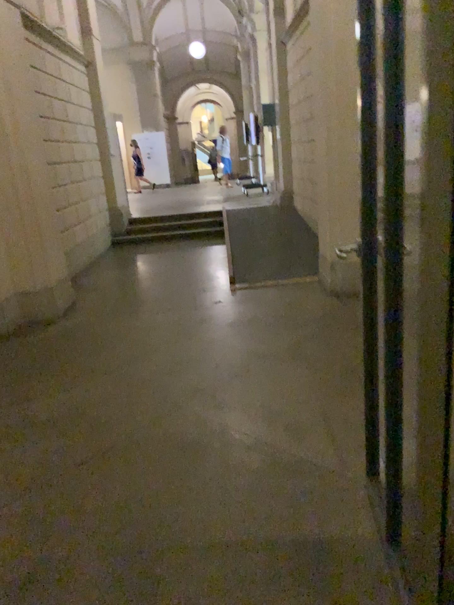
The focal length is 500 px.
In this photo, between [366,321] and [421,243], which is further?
[366,321]

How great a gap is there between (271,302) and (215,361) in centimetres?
133

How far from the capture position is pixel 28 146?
4.64 meters

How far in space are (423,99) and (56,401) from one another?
2813mm

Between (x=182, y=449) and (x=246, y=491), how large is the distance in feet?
1.59

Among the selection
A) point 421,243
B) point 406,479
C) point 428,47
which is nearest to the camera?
point 428,47

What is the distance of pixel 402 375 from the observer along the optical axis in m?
1.20

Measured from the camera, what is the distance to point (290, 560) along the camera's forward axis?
178 centimetres

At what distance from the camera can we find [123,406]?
3.02 metres

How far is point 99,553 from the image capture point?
1904 mm

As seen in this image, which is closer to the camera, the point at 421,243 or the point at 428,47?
the point at 428,47

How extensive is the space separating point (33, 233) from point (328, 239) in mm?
2848

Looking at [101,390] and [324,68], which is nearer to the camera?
[101,390]

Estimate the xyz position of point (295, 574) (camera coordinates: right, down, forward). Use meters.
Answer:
(0.24, 0.96, 1.73)

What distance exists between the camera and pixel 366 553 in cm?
175

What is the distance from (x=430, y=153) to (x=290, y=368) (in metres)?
2.44

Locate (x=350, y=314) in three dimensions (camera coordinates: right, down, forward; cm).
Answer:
(105, 16, 424)

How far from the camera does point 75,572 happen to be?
1.82 meters

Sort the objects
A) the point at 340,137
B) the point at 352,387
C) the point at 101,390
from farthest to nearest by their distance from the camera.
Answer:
the point at 340,137
the point at 101,390
the point at 352,387

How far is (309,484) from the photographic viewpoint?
7.12 feet

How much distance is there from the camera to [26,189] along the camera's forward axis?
4621mm

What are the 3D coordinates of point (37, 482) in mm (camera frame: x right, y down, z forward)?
(-891, 883, 2379)

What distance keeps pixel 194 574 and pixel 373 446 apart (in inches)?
31.2
